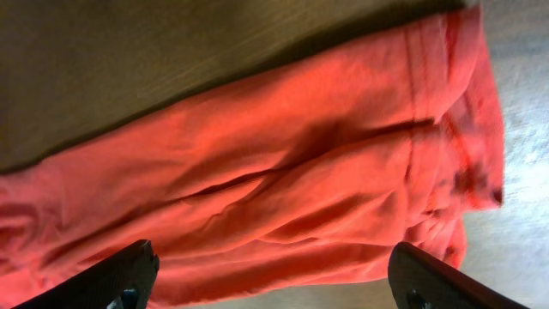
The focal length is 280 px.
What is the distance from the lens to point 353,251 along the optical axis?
0.210 metres

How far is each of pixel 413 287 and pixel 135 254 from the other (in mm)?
82

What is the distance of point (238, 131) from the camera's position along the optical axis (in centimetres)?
18.8

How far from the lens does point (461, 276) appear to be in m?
0.068

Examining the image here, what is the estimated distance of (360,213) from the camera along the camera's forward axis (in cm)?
16.6

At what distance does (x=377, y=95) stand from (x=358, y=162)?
36 millimetres

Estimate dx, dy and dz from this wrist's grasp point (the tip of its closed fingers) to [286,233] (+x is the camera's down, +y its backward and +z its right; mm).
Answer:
(19, -94, 10)

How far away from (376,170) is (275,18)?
4.02 inches

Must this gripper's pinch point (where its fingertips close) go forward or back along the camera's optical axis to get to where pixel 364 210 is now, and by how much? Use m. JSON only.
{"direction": "forward", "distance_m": 0.070}

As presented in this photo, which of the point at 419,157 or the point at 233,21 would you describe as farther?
the point at 233,21

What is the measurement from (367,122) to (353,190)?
0.134ft

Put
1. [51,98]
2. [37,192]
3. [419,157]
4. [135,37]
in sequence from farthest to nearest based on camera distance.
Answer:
[37,192] > [51,98] > [135,37] > [419,157]

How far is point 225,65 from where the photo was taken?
0.586 ft

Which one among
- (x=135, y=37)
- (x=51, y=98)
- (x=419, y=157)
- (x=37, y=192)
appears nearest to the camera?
(x=419, y=157)

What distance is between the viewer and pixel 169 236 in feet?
0.798

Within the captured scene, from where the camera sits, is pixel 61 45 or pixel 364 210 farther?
pixel 61 45

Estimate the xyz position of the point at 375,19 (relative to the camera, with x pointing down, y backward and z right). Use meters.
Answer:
(-0.071, -0.147, 0.055)

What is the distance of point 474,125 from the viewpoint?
15.3 centimetres

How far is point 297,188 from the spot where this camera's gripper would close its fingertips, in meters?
0.078

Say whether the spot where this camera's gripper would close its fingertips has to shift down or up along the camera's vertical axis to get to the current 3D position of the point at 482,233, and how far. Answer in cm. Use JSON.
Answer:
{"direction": "down", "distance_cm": 1.9}

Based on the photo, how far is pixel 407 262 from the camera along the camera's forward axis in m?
0.083

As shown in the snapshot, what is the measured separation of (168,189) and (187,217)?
2.8 cm

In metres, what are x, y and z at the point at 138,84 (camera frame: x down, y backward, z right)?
(-0.050, -0.201, -0.097)

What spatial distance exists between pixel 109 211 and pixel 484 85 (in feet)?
0.981

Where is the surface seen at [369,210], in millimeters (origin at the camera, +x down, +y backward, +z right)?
(34, -166, 58)

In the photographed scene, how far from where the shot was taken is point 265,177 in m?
0.189

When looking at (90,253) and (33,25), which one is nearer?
(33,25)
